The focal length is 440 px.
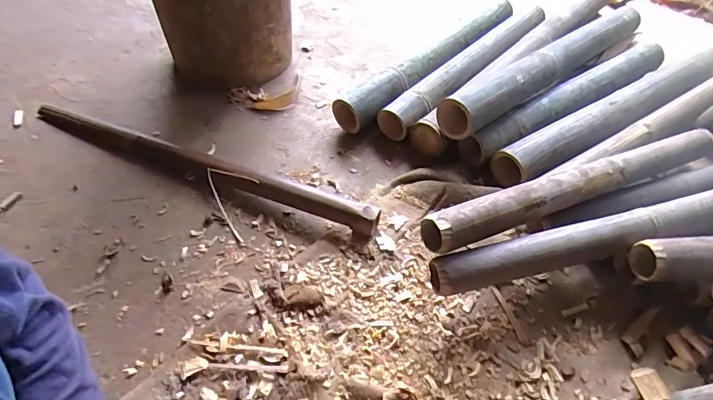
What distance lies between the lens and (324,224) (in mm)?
729

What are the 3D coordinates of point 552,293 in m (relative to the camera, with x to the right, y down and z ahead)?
(0.301, 0.143, 0.667)

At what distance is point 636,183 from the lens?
74.8 cm

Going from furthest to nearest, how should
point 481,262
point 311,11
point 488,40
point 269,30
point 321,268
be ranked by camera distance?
point 311,11 > point 488,40 > point 269,30 > point 321,268 > point 481,262

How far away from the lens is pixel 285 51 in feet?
3.134

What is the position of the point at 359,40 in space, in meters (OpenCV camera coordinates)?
(0.009, -0.383, 1.066)

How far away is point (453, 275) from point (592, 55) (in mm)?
746

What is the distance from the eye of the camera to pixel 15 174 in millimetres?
779

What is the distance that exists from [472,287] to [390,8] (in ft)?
2.841

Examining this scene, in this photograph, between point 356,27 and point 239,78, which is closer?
point 239,78

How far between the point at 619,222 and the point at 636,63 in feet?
1.782

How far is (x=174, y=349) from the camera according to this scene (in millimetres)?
604

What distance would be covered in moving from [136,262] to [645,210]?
77.7cm

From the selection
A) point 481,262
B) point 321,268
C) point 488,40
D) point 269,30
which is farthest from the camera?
point 488,40

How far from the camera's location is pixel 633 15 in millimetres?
1090

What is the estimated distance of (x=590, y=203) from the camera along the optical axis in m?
0.709

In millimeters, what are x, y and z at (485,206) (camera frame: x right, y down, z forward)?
(180, 8, 610)

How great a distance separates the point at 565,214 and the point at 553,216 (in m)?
0.019

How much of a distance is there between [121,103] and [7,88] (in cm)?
23.1

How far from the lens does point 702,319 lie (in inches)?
25.46

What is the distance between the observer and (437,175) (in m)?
0.797

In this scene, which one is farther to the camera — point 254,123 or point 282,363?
point 254,123

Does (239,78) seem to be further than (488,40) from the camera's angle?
No
